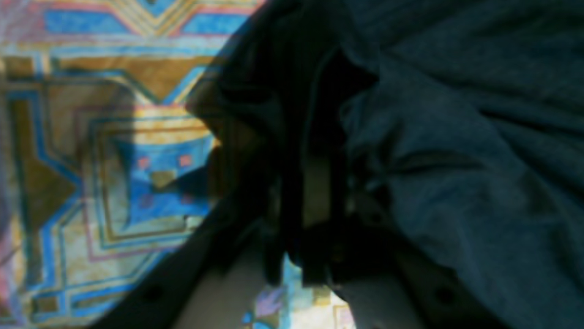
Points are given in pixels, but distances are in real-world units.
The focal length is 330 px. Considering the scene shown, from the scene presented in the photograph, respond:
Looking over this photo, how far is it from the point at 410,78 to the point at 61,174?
123 mm

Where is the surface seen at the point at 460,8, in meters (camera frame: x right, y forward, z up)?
(0.064, 0.126, 0.059)

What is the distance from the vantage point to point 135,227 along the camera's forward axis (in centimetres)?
11.4

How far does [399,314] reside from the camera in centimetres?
6.5

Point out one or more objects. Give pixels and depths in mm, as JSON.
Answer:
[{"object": "t-shirt", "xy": [522, 147], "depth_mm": 139}, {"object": "table", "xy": [92, 147], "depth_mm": 110}]

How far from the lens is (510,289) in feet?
0.464

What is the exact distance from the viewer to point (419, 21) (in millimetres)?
124

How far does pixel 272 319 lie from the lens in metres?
0.129

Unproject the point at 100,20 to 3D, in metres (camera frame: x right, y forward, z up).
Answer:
(-0.059, 0.109, 0.044)

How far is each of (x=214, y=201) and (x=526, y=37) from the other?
141mm

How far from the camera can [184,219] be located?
4.63 inches

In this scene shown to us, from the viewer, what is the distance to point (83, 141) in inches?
4.31

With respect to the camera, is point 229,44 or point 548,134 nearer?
point 229,44

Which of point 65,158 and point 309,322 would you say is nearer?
point 65,158

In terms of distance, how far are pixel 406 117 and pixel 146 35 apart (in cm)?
9.3

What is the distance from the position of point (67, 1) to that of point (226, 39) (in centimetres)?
4.8

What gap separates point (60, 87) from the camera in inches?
4.22
